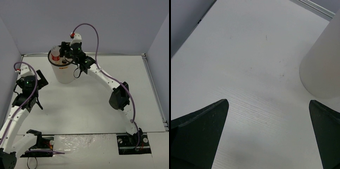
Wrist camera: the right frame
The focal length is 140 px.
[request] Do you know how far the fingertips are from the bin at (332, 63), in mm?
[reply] 168mm from the fingertips.
